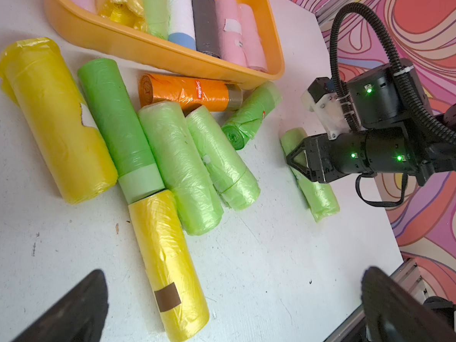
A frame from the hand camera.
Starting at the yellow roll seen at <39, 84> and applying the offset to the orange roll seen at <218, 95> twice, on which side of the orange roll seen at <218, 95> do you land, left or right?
right
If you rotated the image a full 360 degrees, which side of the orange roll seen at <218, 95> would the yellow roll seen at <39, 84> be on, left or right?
left
